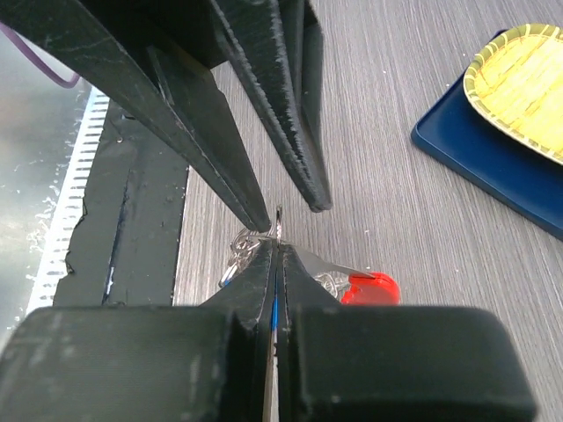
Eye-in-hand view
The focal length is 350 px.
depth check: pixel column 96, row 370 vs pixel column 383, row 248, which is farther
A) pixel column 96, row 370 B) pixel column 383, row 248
B
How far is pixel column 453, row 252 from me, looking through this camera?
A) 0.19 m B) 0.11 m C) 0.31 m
C
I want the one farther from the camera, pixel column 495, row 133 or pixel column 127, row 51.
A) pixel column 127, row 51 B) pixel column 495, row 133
B
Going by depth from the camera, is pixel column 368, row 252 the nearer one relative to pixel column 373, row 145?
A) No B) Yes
B
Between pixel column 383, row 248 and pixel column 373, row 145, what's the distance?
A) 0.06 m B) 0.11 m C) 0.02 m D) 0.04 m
B
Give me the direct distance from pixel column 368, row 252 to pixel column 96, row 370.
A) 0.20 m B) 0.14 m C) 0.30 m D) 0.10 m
C
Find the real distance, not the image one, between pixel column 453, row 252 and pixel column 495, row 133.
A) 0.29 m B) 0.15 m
B
